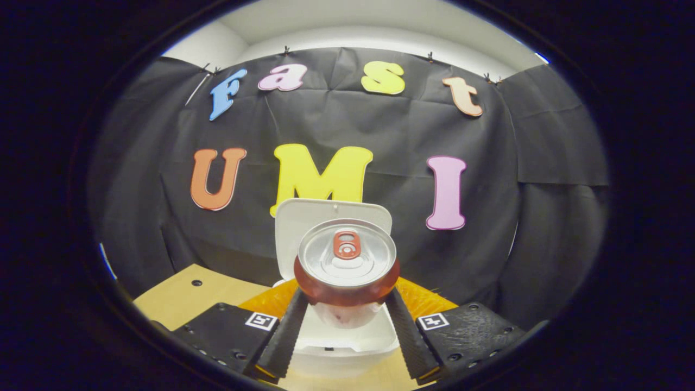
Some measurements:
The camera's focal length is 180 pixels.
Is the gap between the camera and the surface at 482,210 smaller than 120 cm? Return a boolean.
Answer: true
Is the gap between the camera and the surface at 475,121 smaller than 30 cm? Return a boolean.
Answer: false
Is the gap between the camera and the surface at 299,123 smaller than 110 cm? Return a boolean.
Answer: true
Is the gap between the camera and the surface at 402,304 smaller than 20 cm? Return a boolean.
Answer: true
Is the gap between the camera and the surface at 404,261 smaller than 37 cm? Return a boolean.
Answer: false
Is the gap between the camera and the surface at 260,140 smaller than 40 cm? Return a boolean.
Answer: false
